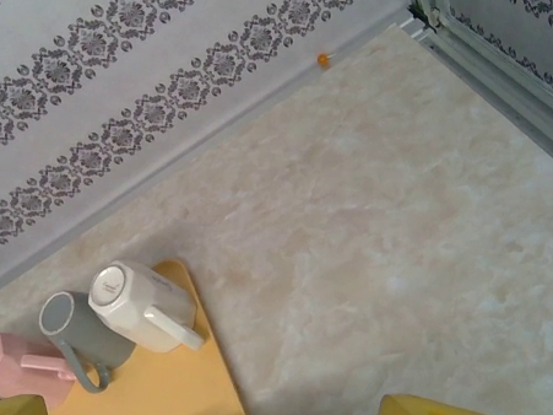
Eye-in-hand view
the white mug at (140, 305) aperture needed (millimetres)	78
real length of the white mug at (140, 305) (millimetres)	136
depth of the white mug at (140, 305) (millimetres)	500
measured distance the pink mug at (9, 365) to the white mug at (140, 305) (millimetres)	182
